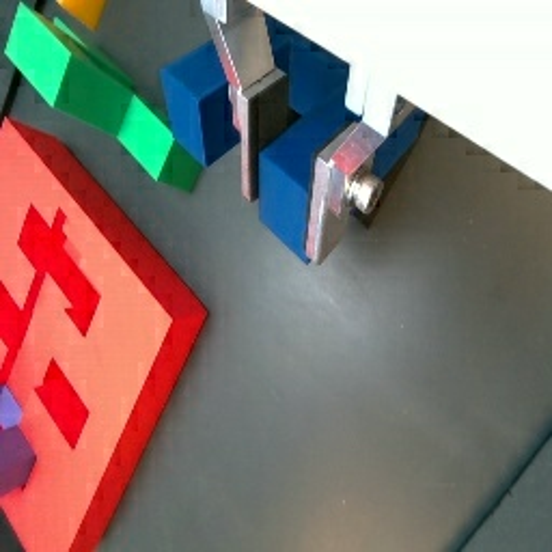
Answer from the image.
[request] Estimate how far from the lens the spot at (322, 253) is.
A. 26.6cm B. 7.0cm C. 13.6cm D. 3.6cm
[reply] C.
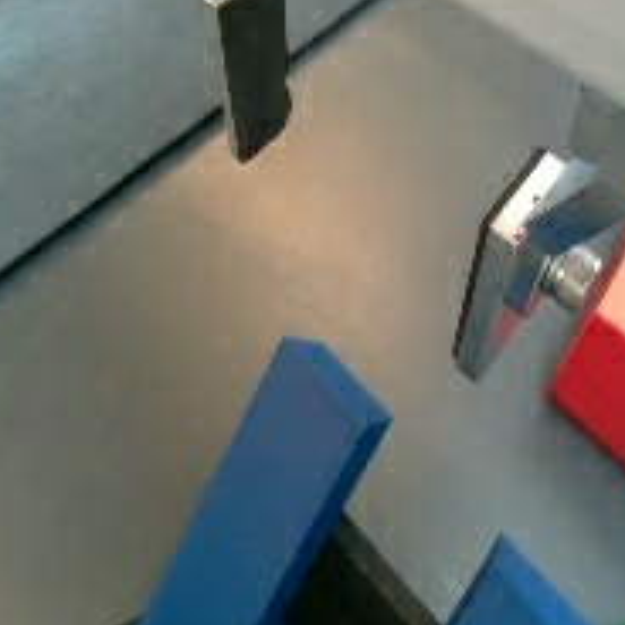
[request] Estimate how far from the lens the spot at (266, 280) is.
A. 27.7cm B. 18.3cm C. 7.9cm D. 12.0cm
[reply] A.
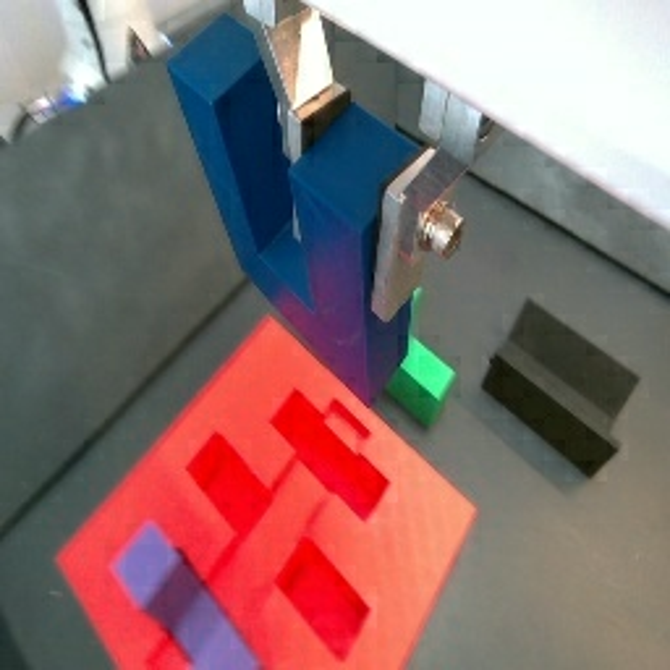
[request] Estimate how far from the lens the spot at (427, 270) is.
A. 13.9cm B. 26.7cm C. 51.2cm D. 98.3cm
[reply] C.
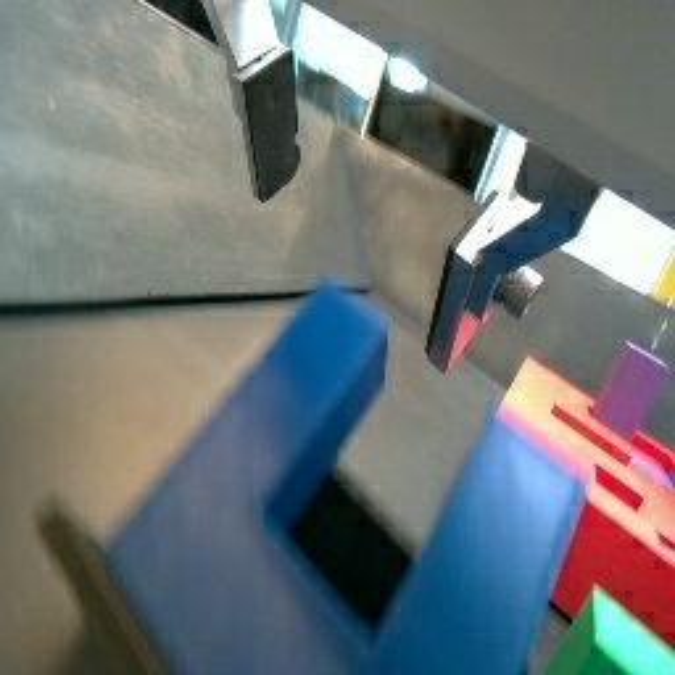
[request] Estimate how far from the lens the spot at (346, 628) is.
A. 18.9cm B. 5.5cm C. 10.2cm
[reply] C.
